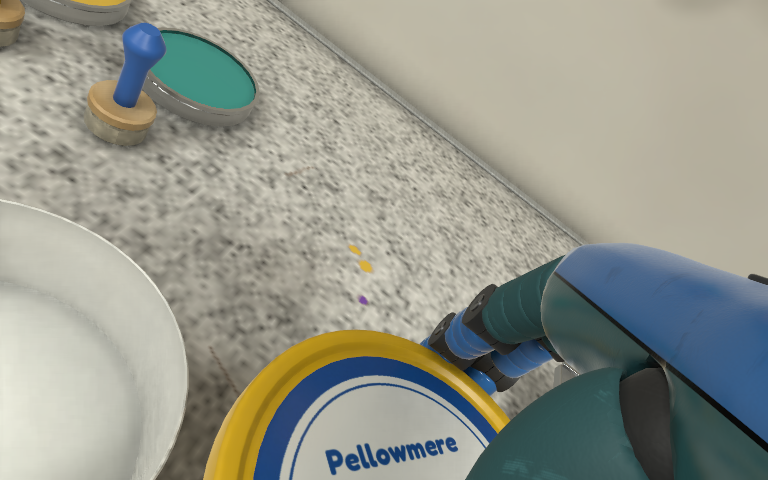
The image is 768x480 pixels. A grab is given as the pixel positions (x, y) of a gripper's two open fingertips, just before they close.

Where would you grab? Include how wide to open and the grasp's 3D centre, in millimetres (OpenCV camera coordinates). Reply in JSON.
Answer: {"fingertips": [[93, 56], [173, 89]], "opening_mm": 46, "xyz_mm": [-149, -99, 343]}

